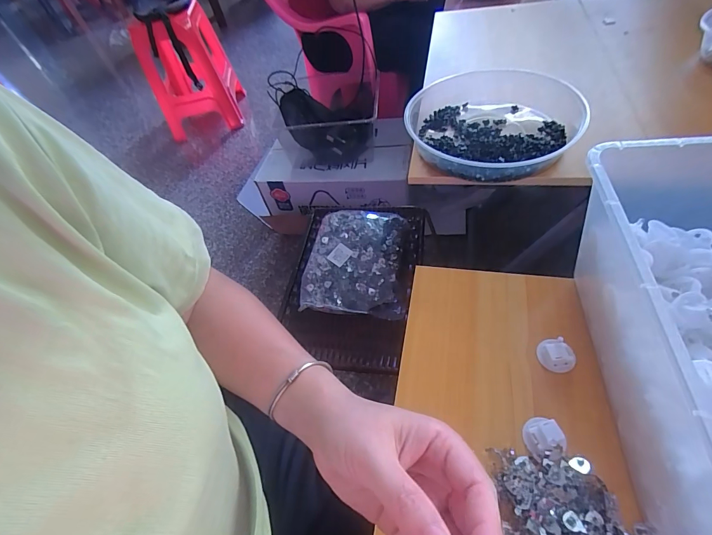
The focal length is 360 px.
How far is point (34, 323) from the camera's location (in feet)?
0.553

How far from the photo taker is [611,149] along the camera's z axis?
0.318m

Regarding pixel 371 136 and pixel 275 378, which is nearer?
pixel 275 378

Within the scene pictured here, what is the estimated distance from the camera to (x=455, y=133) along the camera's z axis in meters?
0.543

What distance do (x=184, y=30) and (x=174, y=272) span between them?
270.6cm

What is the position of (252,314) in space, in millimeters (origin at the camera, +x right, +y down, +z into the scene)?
(-93, 42, 320)

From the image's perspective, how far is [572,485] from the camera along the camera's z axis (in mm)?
274

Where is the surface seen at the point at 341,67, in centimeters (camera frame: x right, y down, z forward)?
(-5.6, -78.4, 139.4)

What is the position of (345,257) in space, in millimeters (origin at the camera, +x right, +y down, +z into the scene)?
(-19, -19, 633)

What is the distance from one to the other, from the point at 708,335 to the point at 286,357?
0.349 m

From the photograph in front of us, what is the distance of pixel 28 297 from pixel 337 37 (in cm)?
139.2

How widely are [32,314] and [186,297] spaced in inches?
5.01

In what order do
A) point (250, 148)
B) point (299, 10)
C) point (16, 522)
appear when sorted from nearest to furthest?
point (16, 522) → point (299, 10) → point (250, 148)

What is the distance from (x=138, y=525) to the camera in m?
0.168

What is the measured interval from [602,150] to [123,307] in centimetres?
39.2

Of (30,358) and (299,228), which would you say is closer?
(30,358)

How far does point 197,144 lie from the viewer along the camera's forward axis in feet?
7.908

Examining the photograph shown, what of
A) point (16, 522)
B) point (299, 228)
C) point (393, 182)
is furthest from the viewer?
point (299, 228)

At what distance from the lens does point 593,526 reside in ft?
0.825

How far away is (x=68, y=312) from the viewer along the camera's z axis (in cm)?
18.1

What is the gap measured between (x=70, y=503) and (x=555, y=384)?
36.3cm

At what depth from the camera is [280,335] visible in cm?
30.1

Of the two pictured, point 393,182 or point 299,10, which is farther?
point 299,10
